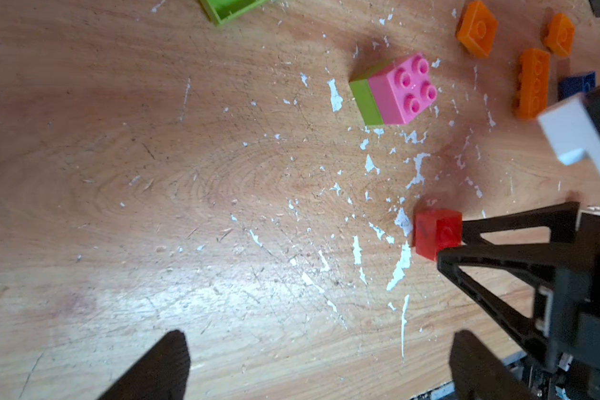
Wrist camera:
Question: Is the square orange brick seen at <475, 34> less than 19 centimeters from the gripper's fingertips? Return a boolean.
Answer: false

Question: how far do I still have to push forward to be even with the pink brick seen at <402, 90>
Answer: 12.8 centimeters

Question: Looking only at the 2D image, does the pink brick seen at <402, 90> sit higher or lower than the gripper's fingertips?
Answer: higher

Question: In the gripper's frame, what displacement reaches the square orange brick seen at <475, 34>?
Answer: right 13.1 centimeters, up 5.9 centimeters, forward 22.0 centimeters

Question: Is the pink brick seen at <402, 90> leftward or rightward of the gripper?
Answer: right

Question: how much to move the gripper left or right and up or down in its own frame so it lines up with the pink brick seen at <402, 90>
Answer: right 5.1 centimeters, up 3.9 centimeters

